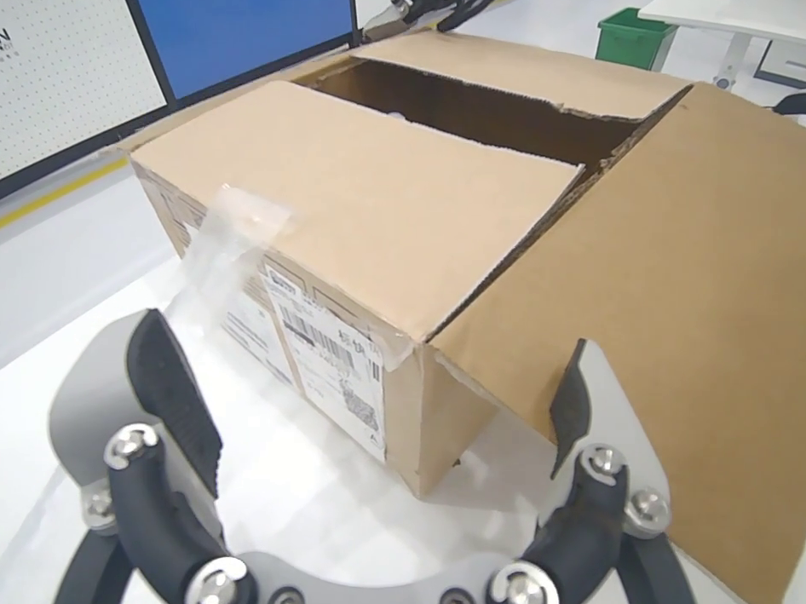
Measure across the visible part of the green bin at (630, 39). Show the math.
Actual size ≈ 27.5 cm
Opposite edges: (599, 30), (670, 45)
Size in the image = √((670 - 599)² + (45 - 30)²) = 73 px
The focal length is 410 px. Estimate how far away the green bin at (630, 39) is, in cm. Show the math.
Depth = focal length · actual size / size in the image = 410 · 27.5 / 73 = 154.5 cm
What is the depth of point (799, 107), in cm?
134.0
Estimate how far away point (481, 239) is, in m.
0.161
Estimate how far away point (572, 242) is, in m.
0.145
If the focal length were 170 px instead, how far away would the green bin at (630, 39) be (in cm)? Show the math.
Depth = focal length · actual size / size in the image = 170 · 27.5 / 73 = 64.0 cm
